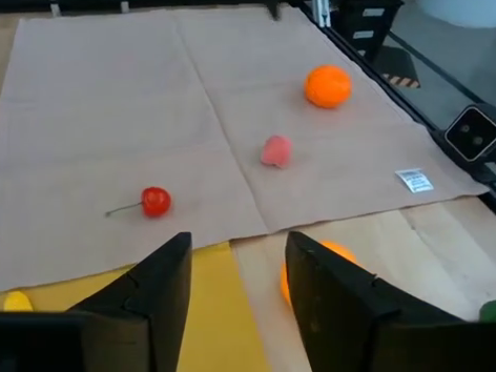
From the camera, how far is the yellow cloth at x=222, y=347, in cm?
Approx. 22.1 cm.

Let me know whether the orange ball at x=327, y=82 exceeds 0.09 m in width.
No.

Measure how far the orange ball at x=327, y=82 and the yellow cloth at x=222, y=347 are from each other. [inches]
Approx. 12.1 in.

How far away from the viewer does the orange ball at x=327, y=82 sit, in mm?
Approx. 388 mm.

